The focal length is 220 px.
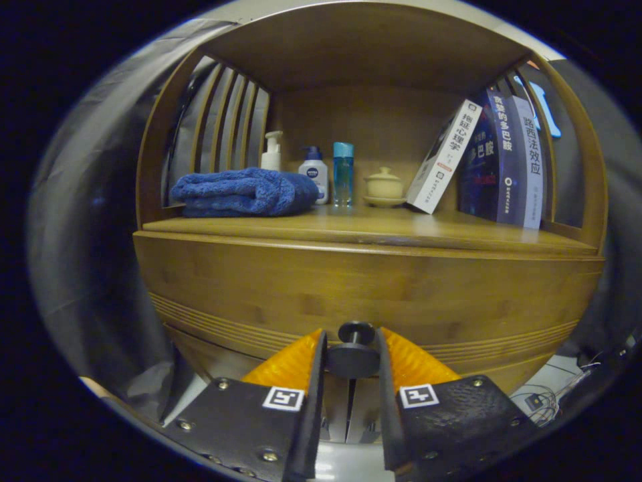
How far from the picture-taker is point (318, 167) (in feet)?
1.36

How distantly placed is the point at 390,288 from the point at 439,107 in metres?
0.53

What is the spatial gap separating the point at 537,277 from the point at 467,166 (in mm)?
323

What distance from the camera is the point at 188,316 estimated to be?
192 millimetres

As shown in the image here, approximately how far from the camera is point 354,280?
13.9 centimetres

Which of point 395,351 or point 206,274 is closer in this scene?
point 395,351

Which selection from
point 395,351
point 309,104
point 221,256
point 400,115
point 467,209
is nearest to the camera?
point 395,351

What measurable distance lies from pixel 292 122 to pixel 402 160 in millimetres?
295

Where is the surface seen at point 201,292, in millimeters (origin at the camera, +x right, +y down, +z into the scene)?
(-113, 52, 177)

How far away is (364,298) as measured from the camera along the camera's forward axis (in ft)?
0.46

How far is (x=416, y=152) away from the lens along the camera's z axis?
42.5 centimetres

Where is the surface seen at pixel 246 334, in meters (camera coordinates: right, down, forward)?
(-0.071, 0.094, 0.174)

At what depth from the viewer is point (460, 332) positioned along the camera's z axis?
0.13 metres

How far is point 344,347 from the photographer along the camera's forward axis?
0.11 meters

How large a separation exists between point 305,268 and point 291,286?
0.02m

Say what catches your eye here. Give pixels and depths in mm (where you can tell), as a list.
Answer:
- countertop (374, 227)
- dark blue cap (313, 154): 413 mm
- saucer (384, 203): 365 mm

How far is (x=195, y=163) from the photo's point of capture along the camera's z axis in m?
0.29

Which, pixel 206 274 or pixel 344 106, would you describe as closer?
pixel 206 274
